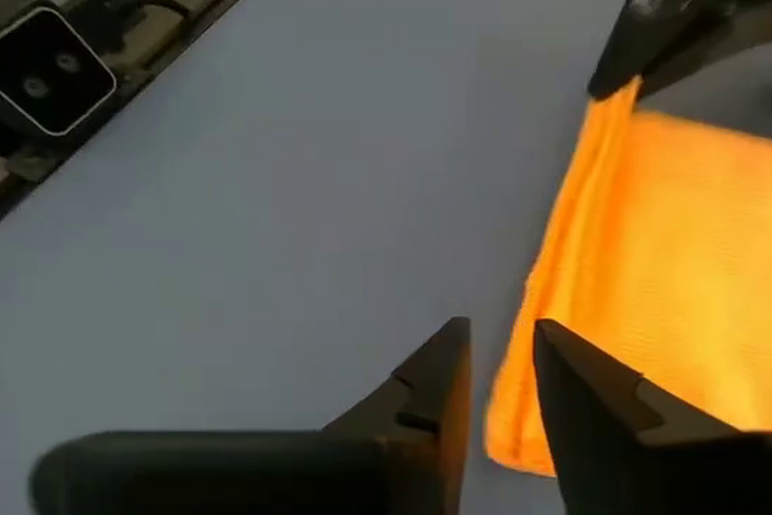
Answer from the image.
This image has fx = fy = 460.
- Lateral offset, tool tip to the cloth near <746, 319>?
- 0.100 m to the right.
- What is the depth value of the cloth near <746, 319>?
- 0.174 m.
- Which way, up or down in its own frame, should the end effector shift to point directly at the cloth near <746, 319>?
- Down.
